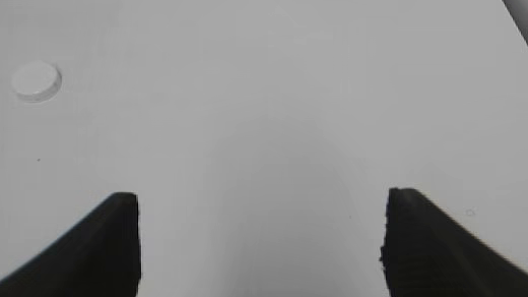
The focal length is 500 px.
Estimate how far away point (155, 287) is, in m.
0.351
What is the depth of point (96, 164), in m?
0.406
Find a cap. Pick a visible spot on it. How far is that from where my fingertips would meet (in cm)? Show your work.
Where the fingertips would meet: at (265, 227), depth ≈ 12.1 cm
Cap: at (36, 80), depth ≈ 44.9 cm
Forward = object depth - fingertip depth = 44.9 - 12.1 = 32.8 cm
Right of the fingertips ≈ -20.8 cm
Down from the fingertips ≈ -6.3 cm
Distance = √(forward² + right² + down²) = √(32.8² + (-20.8)² + (-6.3)²) = 39.3 cm
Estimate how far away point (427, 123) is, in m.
0.442
